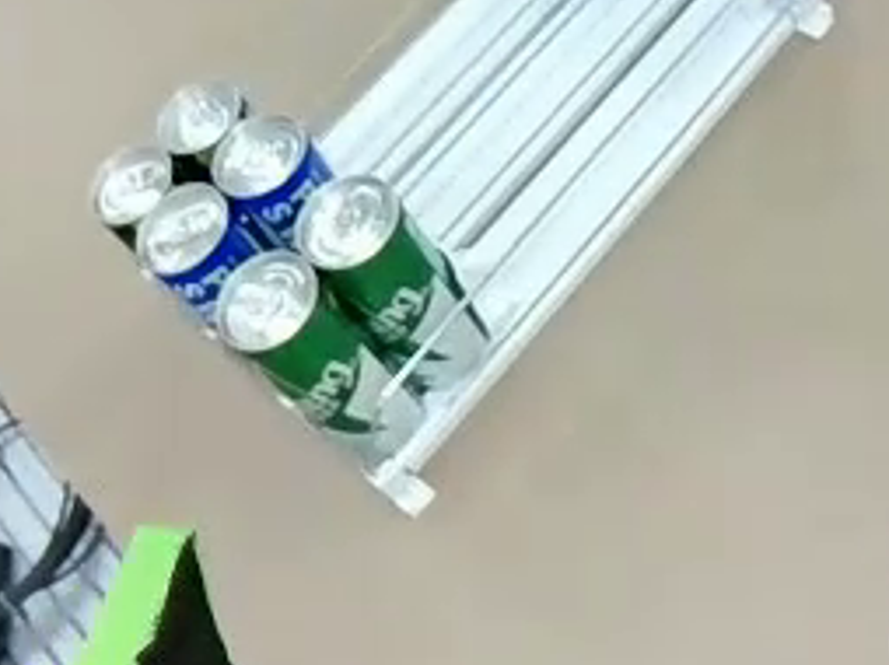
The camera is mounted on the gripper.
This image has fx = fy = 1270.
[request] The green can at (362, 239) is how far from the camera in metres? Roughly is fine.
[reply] 0.57 meters.
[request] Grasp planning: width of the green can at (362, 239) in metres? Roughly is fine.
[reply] 0.05 meters.
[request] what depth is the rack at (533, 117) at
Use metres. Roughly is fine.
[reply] 0.77 meters.
